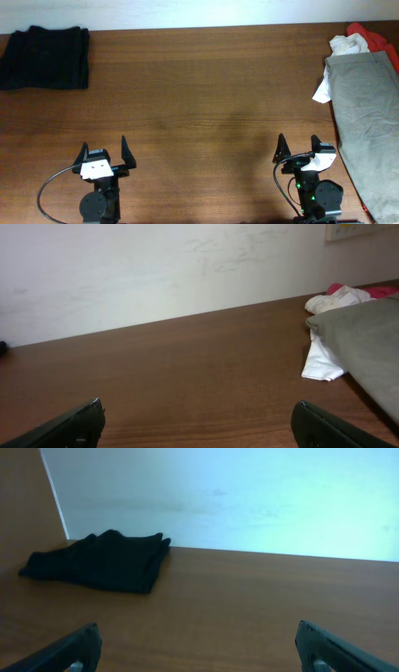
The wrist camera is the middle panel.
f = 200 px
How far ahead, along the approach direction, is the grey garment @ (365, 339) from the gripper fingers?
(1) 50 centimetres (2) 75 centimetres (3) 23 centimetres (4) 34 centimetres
3

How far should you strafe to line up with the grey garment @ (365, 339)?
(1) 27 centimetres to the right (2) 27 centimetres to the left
1

